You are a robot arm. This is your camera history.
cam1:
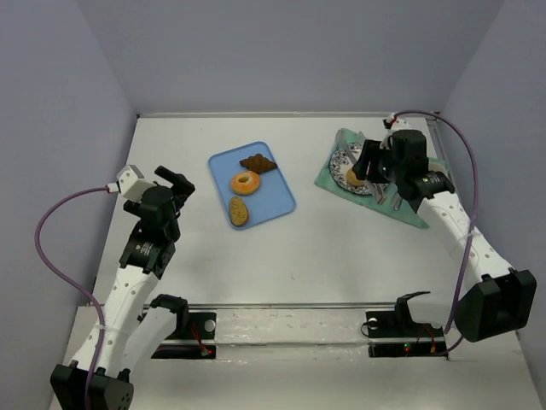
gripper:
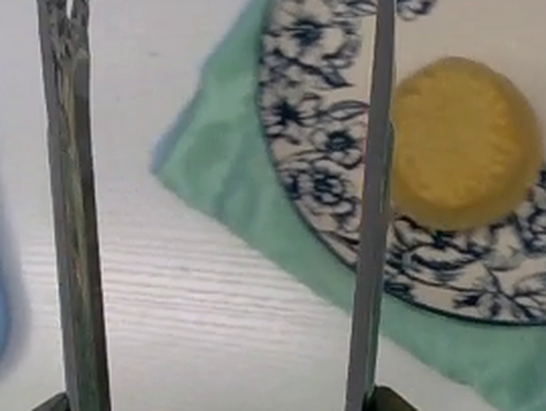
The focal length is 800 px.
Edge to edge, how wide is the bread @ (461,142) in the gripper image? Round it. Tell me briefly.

Approximately 5 centimetres.

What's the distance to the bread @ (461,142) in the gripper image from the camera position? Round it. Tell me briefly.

Estimated at 30 centimetres.

